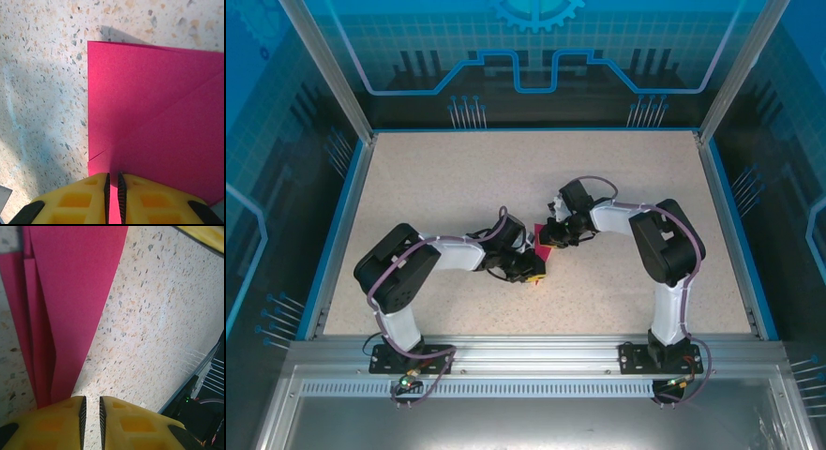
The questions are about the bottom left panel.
the folded pink paper at [71, 296] less than 3 cm from the end effector fingertips
no

